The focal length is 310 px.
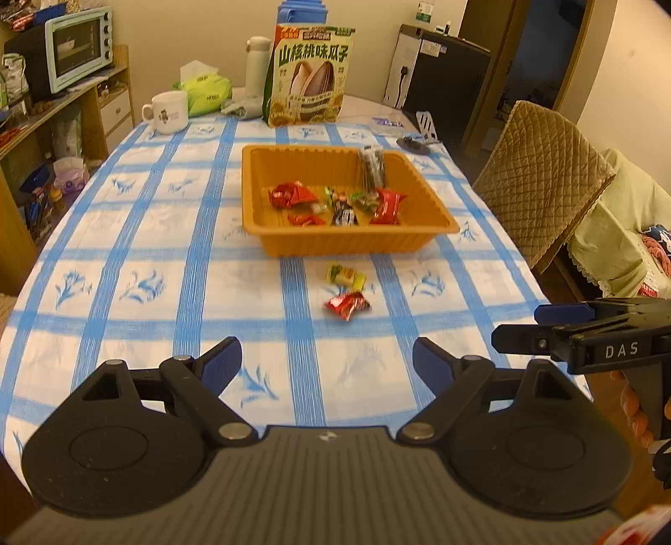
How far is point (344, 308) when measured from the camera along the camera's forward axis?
1.110ft

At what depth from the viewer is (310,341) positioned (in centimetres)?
31.9

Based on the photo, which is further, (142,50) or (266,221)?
(142,50)

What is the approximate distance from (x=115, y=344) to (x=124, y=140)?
0.54 metres

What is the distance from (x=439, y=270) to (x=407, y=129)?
539 mm

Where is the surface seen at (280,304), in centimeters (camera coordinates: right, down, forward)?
(-5.2, 4.4, 34.5)

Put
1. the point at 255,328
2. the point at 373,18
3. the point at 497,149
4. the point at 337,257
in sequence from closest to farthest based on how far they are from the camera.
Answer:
the point at 255,328, the point at 337,257, the point at 497,149, the point at 373,18

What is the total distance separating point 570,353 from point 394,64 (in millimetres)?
1400

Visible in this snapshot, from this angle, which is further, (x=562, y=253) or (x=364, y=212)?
(x=562, y=253)

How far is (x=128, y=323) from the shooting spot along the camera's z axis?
29.1 centimetres

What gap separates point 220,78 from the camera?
675 mm

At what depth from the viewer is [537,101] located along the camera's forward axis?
10.468ft

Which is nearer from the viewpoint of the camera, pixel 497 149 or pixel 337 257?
pixel 337 257

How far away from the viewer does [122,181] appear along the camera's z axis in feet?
1.51

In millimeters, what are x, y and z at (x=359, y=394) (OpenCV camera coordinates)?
(31, 126, 286)

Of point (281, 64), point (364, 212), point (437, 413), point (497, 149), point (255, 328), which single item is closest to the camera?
point (437, 413)

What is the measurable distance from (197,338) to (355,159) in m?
0.37

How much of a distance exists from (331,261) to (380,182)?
186 millimetres

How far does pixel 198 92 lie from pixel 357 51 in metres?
0.85

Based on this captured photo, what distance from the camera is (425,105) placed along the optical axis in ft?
3.41

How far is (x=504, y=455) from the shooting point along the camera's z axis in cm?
4.6

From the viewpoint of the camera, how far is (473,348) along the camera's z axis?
341 mm

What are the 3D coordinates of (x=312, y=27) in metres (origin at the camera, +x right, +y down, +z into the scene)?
(-0.031, -0.496, 0.515)
